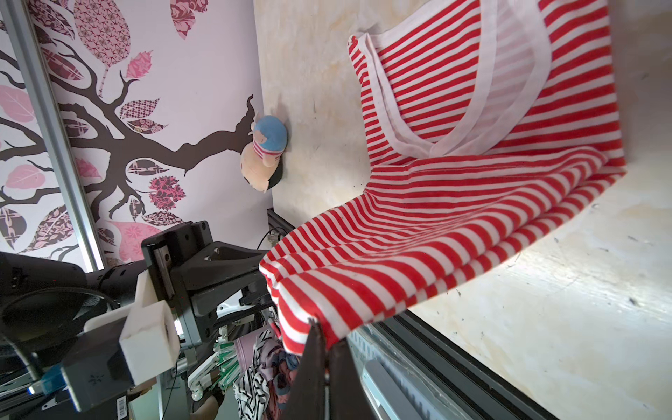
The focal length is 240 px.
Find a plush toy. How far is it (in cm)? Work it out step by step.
Pixel: (260, 156)
Endpoints: (251, 184), (275, 116)
Apparent size = √((275 − 251)² + (184 − 116)²) = 72 px
Real size ≈ 15.7 cm
Depth = focal length × real size / apparent size = 240 × 15.7 / 72 = 52.3 cm
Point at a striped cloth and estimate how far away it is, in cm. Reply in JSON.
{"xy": [495, 147], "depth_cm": 18.7}
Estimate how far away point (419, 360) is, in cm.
29.6
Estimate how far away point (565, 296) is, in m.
0.167
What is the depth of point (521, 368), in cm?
19.8
